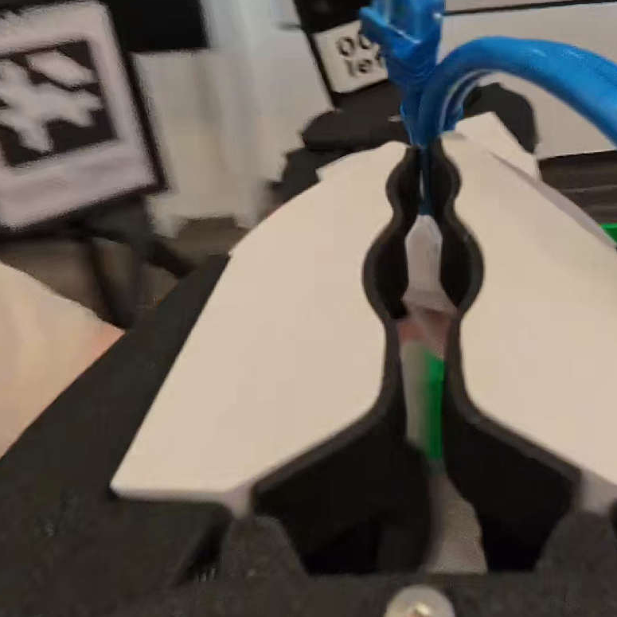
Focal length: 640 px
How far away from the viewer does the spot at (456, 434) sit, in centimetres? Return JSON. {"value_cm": 7.6}
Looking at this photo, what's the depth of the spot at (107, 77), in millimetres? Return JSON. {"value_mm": 905}
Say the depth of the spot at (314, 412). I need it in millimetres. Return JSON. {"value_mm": 76}
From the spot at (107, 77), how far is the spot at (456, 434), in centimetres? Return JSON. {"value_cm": 94.1}
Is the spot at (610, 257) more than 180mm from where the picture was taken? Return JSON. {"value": false}
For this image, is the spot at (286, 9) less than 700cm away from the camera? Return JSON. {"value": true}
